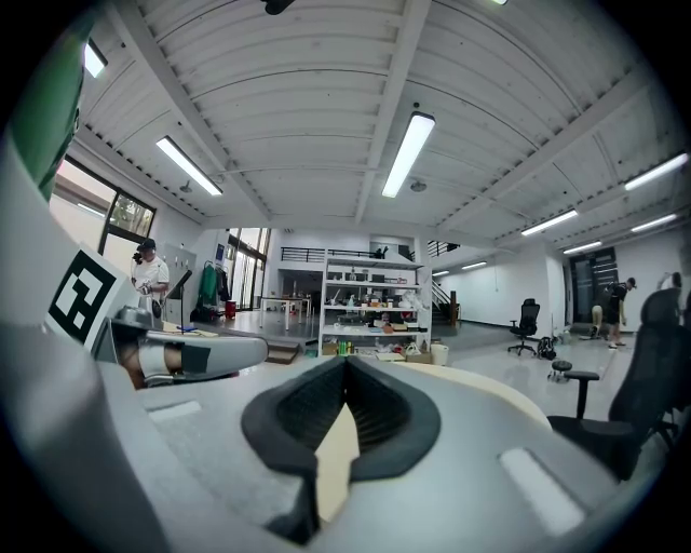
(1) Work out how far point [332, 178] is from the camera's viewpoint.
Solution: That's 221.0 cm.
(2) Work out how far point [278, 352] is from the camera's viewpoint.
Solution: That's 260.7 cm.
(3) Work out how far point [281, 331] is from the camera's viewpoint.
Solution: That's 355.6 cm.
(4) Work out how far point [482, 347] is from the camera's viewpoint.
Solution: That's 303.3 cm.
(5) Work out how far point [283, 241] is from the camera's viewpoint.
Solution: That's 566.3 cm.
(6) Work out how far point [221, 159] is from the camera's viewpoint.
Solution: That's 145.4 cm.
